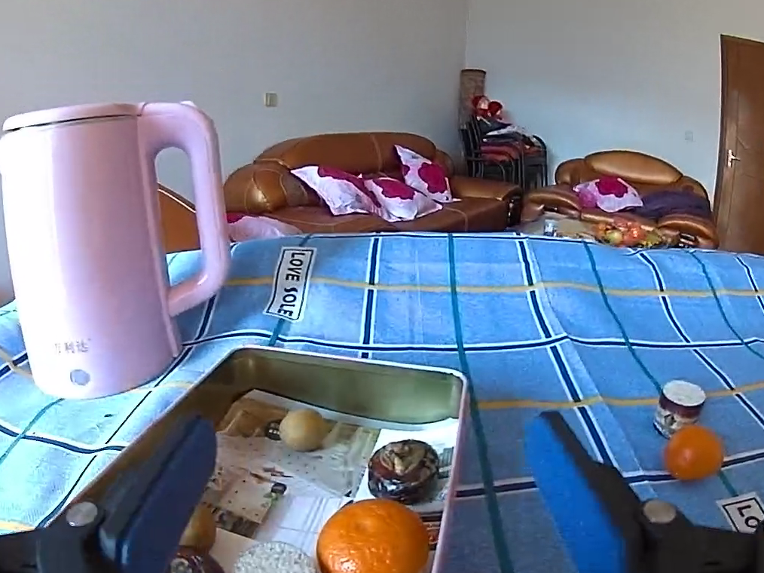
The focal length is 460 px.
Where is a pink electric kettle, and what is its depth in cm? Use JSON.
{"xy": [99, 246], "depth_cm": 28.6}
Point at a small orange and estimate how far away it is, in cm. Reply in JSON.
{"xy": [692, 453], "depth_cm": 20.5}
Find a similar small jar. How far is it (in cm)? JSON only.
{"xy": [679, 407], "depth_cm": 24.4}
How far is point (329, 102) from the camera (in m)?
3.011
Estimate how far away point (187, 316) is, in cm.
41.7
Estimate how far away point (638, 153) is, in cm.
337.3
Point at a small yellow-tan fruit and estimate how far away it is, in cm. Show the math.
Position in the image: (302, 428)
Opposite edges: (282, 420), (323, 440)
Size in the image = sqrt((323 - 282)^2 + (440 - 420)^2) = 46 px
True size ≈ 2.6 cm
Distance from the camera = focal length * true size / size in the image = 460 * 2.6 / 46 = 26.0 cm
